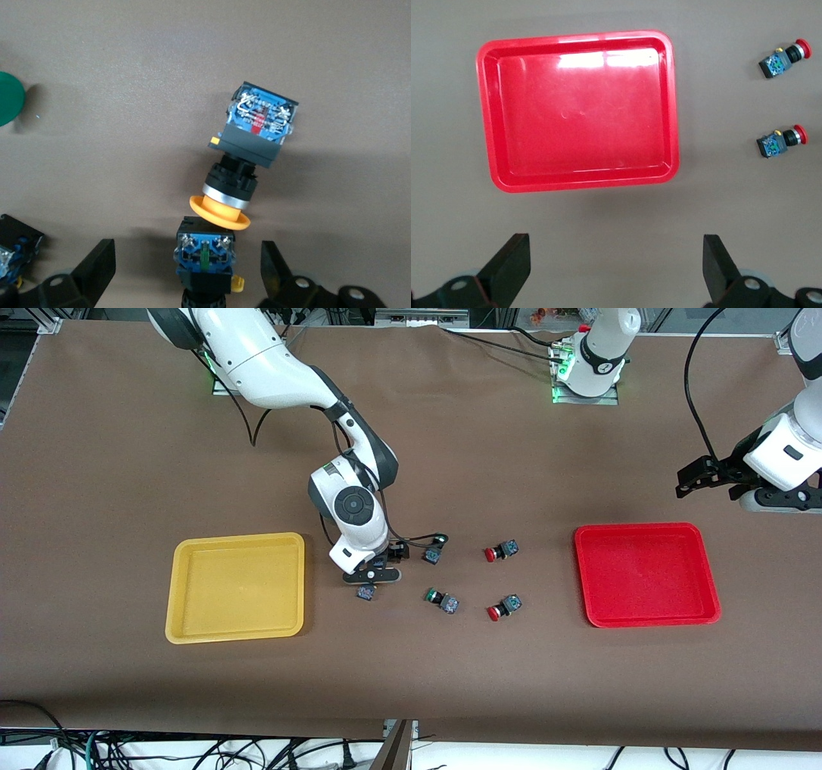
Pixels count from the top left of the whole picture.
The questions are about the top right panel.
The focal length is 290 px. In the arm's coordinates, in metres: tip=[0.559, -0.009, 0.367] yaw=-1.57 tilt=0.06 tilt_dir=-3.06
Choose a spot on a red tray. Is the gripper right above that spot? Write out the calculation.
Red tray: at (486, 112)
Spot straight below the gripper: (629, 134)
Gap right in the picture ≈ -0.244 m
Gap up in the picture ≈ 0.047 m
Picture right, in the arm's axes = (cos(yaw), sin(yaw)) = (cos(-1.57), sin(-1.57)) = (0.001, -1.000)
Picture up, in the arm's axes = (-sin(yaw), cos(yaw)) = (1.000, 0.001)
Move = gap right × picture right + gap up × picture up = -0.244 × (0.001, -1.000) + 0.047 × (1.000, 0.001) = (0.047, 0.244) m
Target = tip + move = (0.559, -0.009) + (0.047, 0.244) = (0.606, 0.235) m
Distance to move = √(0.047² + 0.244²) = 0.248 m
Lined up (within 0.02 m)? 0.248 ≥ 0.02, so no
